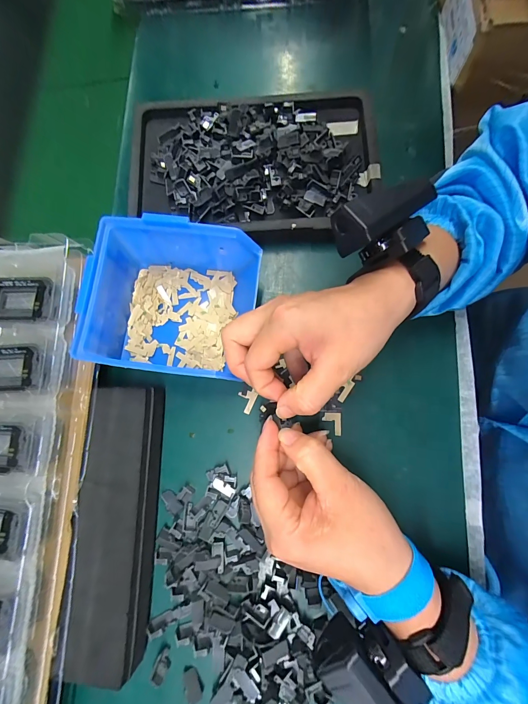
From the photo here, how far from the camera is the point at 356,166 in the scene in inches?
12.29

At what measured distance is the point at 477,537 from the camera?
246 millimetres

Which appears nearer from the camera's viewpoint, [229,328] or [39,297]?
[229,328]

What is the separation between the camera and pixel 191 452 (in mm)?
277

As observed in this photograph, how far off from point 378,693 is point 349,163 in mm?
407

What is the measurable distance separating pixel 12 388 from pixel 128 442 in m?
0.10

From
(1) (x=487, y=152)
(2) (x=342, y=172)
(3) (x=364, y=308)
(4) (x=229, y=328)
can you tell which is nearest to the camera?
(3) (x=364, y=308)

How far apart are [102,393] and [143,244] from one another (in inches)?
5.39

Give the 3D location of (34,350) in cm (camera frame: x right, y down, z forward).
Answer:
(-18.2, 0.0, 23.9)

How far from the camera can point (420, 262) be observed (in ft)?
0.68

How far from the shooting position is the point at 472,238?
211 millimetres

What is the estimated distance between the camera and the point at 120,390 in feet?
0.83

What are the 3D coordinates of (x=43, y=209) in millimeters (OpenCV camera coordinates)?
(-349, -223, 490)

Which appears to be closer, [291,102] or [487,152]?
[487,152]

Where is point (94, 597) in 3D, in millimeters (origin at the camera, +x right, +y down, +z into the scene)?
(-128, 187, 221)

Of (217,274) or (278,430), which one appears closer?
(278,430)

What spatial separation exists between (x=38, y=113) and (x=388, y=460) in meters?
0.56

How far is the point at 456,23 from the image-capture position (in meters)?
0.33

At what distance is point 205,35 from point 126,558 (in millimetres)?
578

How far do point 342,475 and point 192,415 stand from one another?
0.15 meters

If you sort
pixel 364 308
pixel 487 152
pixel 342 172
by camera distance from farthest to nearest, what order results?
1. pixel 342 172
2. pixel 487 152
3. pixel 364 308

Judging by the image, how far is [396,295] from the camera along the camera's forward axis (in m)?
0.20

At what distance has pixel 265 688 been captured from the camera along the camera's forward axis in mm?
216
